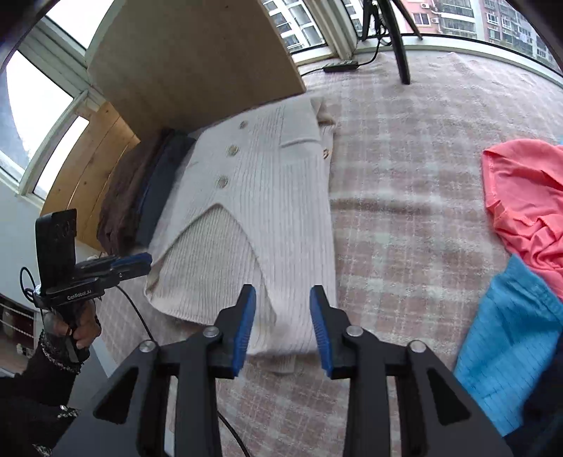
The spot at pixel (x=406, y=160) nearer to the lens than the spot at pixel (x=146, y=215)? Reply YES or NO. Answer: YES
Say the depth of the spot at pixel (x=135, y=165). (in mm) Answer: 392 millimetres
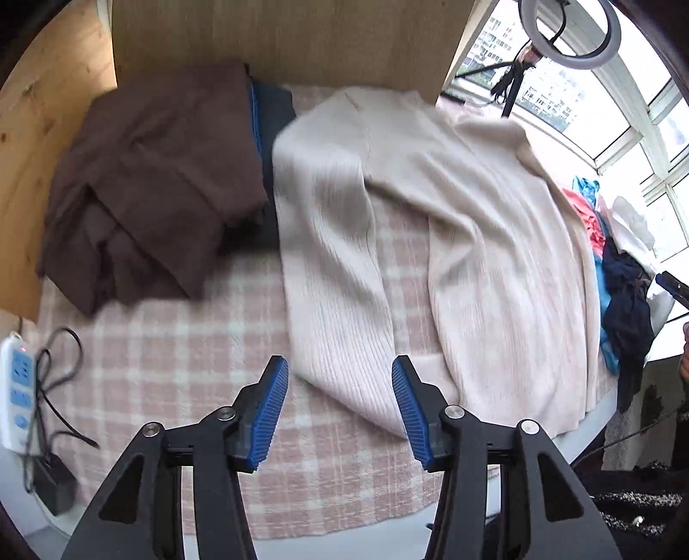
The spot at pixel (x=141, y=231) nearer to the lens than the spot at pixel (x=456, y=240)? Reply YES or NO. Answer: YES
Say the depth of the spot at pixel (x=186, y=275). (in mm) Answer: 177 millimetres
